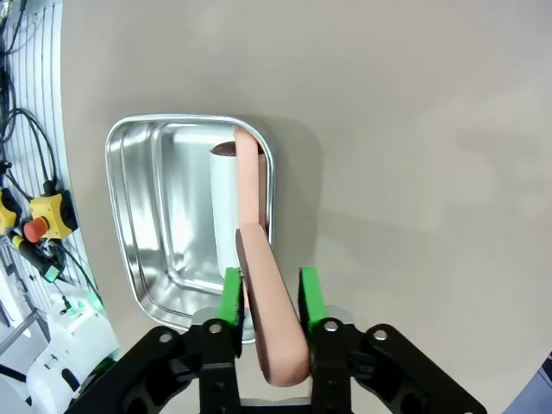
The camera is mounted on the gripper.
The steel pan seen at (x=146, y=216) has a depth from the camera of 26 centimetres.
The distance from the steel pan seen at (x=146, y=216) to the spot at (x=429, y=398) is 26 centimetres.
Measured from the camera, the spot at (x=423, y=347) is 28 centimetres away.
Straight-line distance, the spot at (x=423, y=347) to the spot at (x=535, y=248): 15 centimetres.
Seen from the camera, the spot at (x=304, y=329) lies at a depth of 12 centimetres.
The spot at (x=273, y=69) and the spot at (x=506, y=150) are 19 centimetres apart.
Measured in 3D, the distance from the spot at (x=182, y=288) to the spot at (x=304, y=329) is 21 centimetres.
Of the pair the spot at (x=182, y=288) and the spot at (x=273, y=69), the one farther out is the spot at (x=182, y=288).
